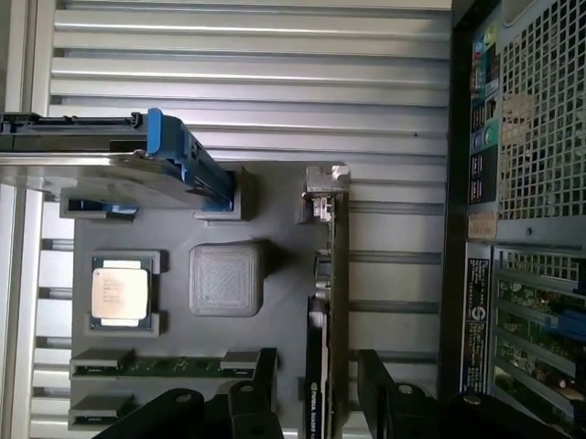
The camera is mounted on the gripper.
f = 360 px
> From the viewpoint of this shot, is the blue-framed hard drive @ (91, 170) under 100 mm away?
No
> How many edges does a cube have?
A cube has twelve edges.
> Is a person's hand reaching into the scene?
No, there is no human hand in view.
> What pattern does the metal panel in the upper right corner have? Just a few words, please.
A grid of small holes
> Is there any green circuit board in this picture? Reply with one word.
Yes
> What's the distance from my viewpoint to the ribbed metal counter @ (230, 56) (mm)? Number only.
296
